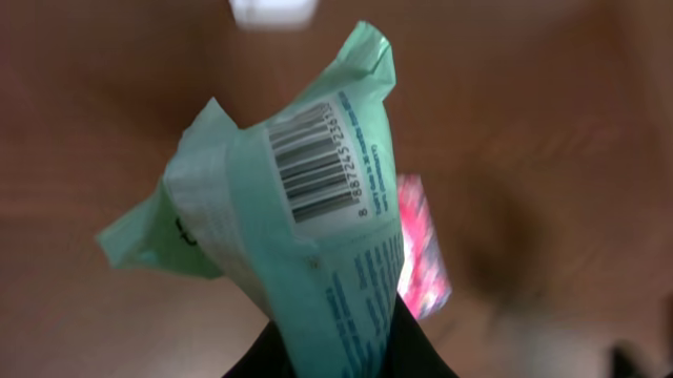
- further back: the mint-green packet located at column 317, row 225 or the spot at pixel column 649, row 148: spot at pixel column 649, row 148
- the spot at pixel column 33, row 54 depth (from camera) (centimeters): 28.1
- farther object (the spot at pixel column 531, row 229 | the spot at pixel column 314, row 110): spot at pixel column 531, row 229
